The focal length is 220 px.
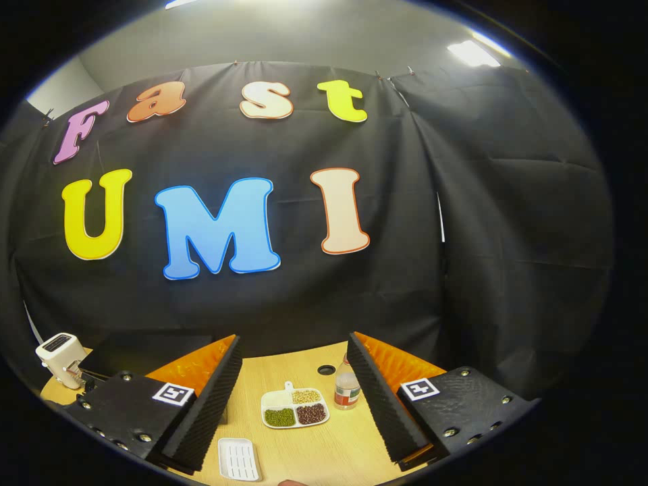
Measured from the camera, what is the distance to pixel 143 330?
1.477ft

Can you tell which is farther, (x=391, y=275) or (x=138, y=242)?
(x=391, y=275)

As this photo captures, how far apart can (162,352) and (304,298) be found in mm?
438

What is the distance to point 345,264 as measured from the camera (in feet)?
2.173

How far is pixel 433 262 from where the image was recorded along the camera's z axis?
27.37 inches

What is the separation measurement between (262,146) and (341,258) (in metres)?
0.449

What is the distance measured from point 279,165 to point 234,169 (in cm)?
12.9

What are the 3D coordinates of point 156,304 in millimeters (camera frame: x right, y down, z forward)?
(-490, 212, 477)

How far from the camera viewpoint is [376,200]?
0.672 metres

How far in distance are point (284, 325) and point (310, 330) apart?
0.092 metres

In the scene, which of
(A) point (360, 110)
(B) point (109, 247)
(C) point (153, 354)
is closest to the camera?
(C) point (153, 354)

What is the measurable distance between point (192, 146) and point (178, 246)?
13.14 inches

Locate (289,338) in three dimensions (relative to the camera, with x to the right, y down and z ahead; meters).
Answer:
(-0.100, 0.350, 0.629)

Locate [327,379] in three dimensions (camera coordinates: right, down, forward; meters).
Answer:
(0.026, 0.427, 0.492)

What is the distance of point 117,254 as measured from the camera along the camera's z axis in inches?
16.29

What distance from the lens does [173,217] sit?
48.7 cm

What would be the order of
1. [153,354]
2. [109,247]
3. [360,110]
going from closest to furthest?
[153,354], [109,247], [360,110]

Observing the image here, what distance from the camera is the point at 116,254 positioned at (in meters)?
0.412

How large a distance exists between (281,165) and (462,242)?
2.049ft

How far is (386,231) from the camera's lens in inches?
27.05

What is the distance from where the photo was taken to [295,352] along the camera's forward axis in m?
0.632

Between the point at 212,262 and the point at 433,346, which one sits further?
the point at 433,346

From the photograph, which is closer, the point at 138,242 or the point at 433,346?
the point at 138,242
